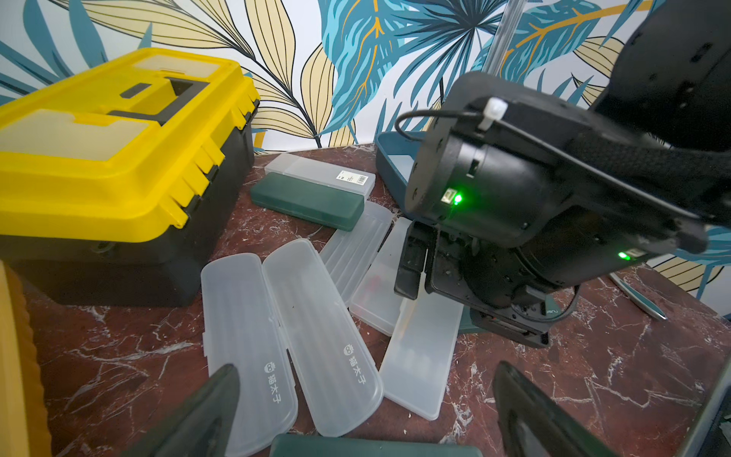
The green case @ column 313, row 202, length end to end, in millimetres?
about 198 millimetres
From the camera's point of view, which is nearer: the barcode sticker @ column 348, row 176 or the green case @ column 313, row 202?
the green case
How much is the distance from the green case @ column 313, row 202 to the barcode sticker @ column 348, row 176, in millimetres?
about 100 millimetres
